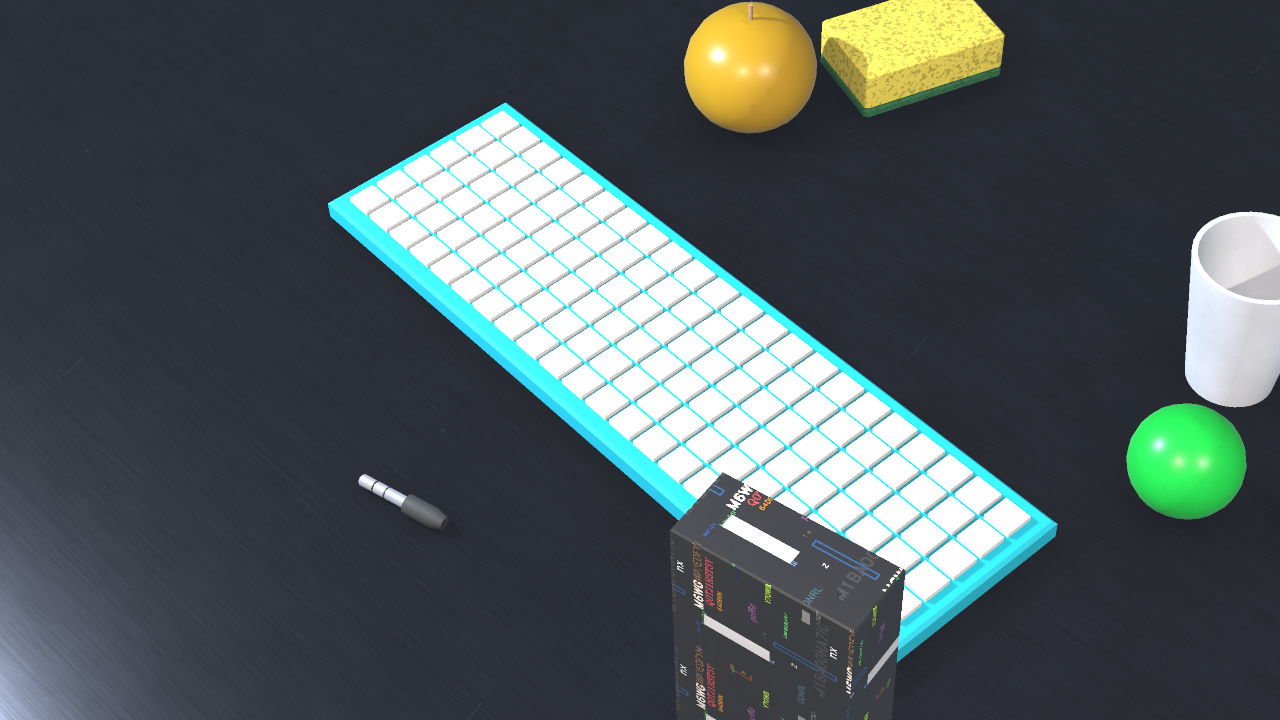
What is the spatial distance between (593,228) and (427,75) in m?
0.191

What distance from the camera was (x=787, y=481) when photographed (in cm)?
103.8

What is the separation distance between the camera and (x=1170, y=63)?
4.176 ft

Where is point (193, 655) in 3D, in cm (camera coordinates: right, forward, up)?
(-21.3, 100.0, -14.1)

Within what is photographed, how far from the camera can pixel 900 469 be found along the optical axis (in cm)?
104.1

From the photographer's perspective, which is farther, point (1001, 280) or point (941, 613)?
point (1001, 280)

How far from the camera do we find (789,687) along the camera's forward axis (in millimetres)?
824

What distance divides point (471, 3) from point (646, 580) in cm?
47.4

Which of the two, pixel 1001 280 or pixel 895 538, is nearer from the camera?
pixel 895 538

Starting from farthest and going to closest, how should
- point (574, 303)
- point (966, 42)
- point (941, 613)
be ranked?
point (966, 42), point (574, 303), point (941, 613)

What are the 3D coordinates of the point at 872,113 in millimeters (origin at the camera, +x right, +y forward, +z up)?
(139, 1246, 147)

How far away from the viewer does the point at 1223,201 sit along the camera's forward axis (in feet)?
3.900

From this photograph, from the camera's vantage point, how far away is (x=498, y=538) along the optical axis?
41.01 inches

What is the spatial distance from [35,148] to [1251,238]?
703mm

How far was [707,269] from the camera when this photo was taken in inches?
44.94

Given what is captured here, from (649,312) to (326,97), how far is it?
286 mm

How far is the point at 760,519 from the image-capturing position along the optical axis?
0.807 metres
